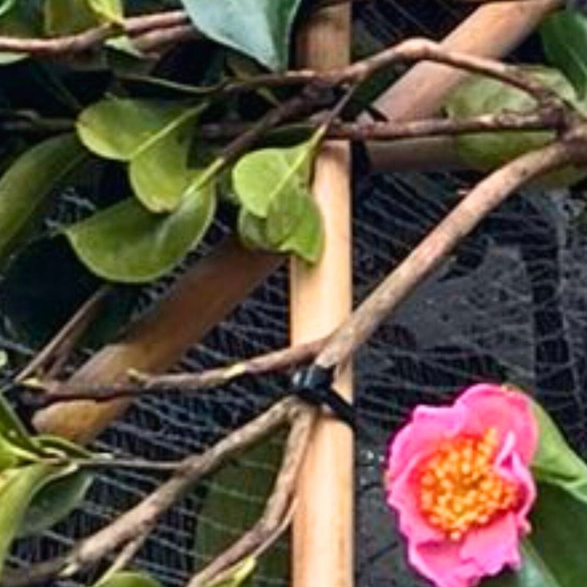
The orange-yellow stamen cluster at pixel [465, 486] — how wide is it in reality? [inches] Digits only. 1.2
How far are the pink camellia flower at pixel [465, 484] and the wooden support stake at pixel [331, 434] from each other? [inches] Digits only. 2.7
